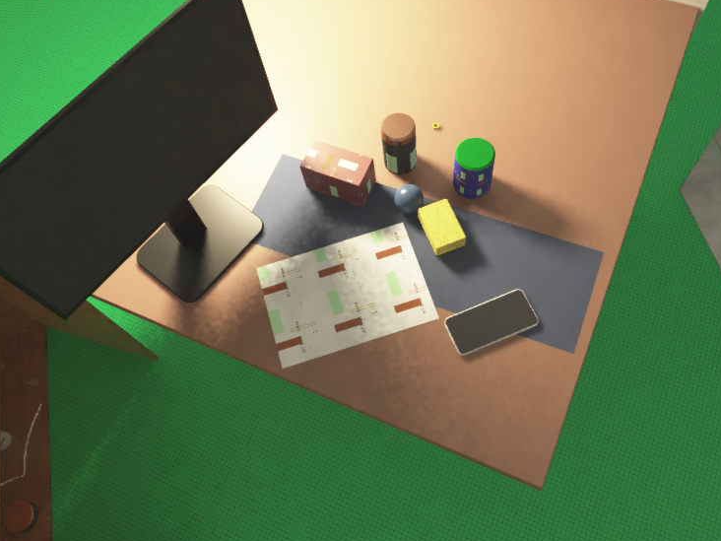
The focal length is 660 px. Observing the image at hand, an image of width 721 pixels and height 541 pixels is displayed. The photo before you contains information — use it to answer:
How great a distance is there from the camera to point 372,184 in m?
1.329

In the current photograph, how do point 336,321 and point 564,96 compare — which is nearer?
point 336,321

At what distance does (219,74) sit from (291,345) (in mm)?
485

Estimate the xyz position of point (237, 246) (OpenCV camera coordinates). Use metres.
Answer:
(-0.239, -0.046, 1.297)

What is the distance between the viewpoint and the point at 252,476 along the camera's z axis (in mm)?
1918

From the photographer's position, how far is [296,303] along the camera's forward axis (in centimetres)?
124.7

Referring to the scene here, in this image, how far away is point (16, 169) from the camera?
87.2 centimetres

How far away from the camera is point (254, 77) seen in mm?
1150

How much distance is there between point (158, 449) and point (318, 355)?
1.009 m

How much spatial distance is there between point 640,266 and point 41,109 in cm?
223.9

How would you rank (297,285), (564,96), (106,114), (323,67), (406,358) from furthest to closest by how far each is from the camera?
(323,67), (564,96), (297,285), (406,358), (106,114)

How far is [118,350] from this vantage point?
2.120 meters

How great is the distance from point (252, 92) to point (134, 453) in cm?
127.2

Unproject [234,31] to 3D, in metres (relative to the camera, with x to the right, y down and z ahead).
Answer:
(-0.198, -0.376, 1.045)

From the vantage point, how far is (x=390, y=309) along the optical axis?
1.223 metres

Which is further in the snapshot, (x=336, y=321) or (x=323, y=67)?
(x=323, y=67)

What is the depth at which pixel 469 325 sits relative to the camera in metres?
1.187
